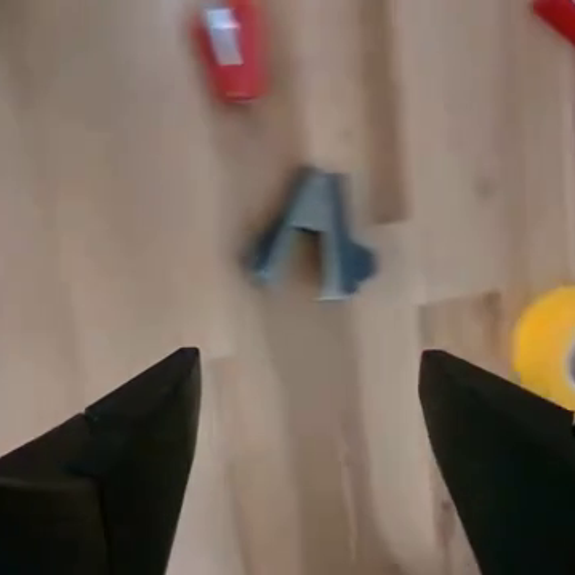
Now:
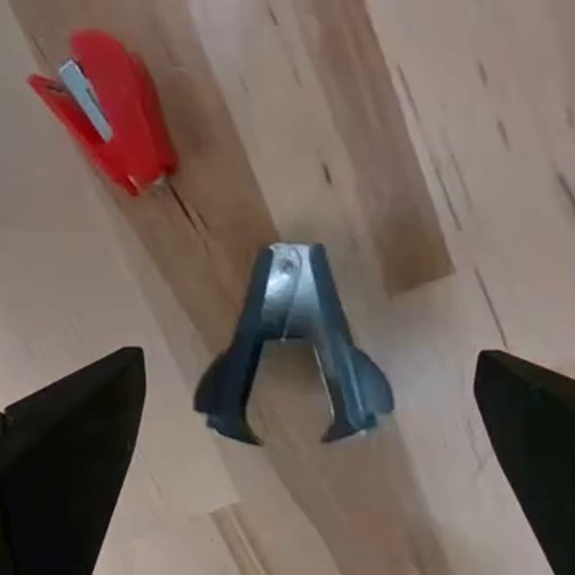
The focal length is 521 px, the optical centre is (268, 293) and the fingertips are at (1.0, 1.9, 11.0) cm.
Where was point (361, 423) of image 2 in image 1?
[338, 295]
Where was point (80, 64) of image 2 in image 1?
[235, 12]
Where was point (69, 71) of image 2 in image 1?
[221, 14]
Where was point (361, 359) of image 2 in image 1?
[350, 251]
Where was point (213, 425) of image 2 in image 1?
[245, 277]
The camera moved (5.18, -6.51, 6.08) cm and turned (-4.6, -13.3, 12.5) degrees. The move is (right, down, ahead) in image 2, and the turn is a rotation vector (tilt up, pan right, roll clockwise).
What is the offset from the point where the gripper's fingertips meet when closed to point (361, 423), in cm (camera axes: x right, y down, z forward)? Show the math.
Same point in image 1: (338, 295)
Lens distortion: small
With the camera's turn undone = (338, 295) rotated by (4.6, 13.3, -12.5) degrees = (461, 222)
Disparity in y = 222 − 423 = -201 px
Pixels from centre = 222 − 293 = -71 px
Depth = (focal length × move down − pixels from centre × move ahead) ÷ disparity = (521 × (-6.51) − (-71) × 6.08) ÷ (-201) = (-3391.71 − (-431.68)) ÷ (-201) = -2960.03 ÷ (-201) = 14.7 cm
Right of the camera = (x − centre x) × depth ÷ focal length = (361 − 268) × 14.7 ÷ 521 = 2.6 cm
Down from the camera = (y − centre y) × depth ÷ focal length = (423 − 293) × 14.7 ÷ 521 = 3.7 cm
Offset = (right, down, depth) − fingertips = (2.6, 3.7, 14.7) − (1.0, 1.9, 11.0) = (1.6, 1.8, 3.7) cm
Would the fingertips close on that exact spot? no
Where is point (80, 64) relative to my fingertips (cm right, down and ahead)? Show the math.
Same point in image 1: (235, 12)
Lens distortion: small
With the camera's turn undone = (235, 12) rotated by (4.6, 13.3, -12.5) degrees = (289, -43)
Disparity in x = 289 − 80 = 209 px
Pixels from centre = 289 − 268 = 21 px
Depth = (focal length × move right − pixels from centre × move ahead) ÷ disparity = (521 × 5.18 − 21 × 6.08) ÷ 209 = (2698.78 − 127.68) ÷ 209 = 2571.1 ÷ 209 = 12.3 cm
Right of the camera = (x − centre x) × depth ÷ focal length = (80 − 268) × 12.3 ÷ 521 = -4.4 cm
Down from the camera = (y − centre y) × depth ÷ focal length = (64 − 293) × 12.3 ÷ 521 = -5.4 cm
Offset = (right, down, depth) − fingertips = (-4.4, -5.4, 12.3) − (1.0, 1.9, 11.0) = (-5.4, -7.3, 1.3) cm
Would the fingertips close on that exact spot? no
